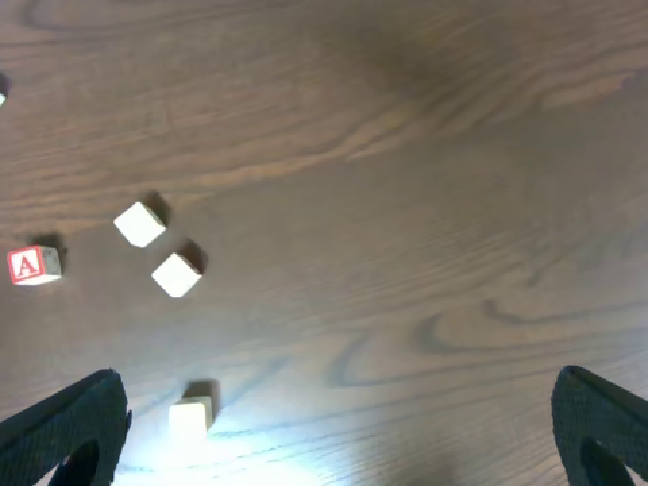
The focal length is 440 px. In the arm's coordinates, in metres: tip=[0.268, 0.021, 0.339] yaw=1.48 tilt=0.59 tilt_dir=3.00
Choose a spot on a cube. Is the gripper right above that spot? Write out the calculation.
Cube: at (34, 261)
Spot straight below the gripper: (323, 331)
Gap right in the picture ≈ -0.273 m
Gap up in the picture ≈ 0.065 m
Picture right, in the arm's axes = (cos(yaw), sin(yaw)) = (cos(1.48), sin(1.48)) = (0.091, 0.996)
Picture up, in the arm's axes = (-sin(yaw), cos(yaw)) = (-0.996, 0.091)
Move = gap right * picture right + gap up * picture up = -0.273 * (0.091, 0.996) + 0.065 * (-0.996, 0.091) = (-0.090, -0.266) m
Goal = tip + move = (0.268, 0.021) + (-0.090, -0.266) = (0.178, -0.245) m
Length of the move = sqrt((-0.090)^2 + (-0.266)^2) = 0.281 m
Lined up (within 0.02 m)? 0.281 >= 0.02, so no
